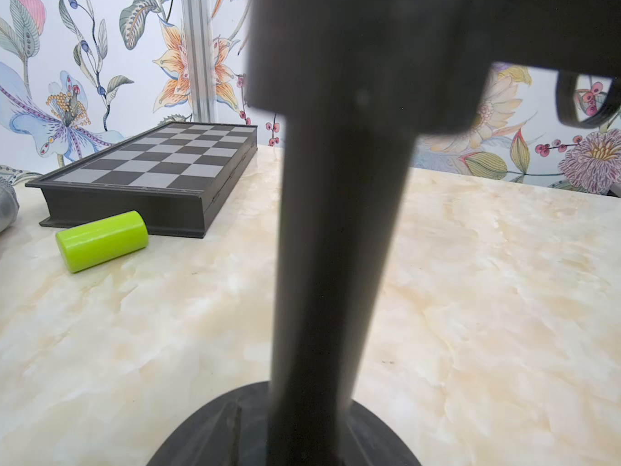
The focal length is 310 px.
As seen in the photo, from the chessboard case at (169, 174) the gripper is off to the right.
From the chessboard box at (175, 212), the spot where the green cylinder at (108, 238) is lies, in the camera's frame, 3.5 cm left, 2.3 cm down and 4.2 cm back.
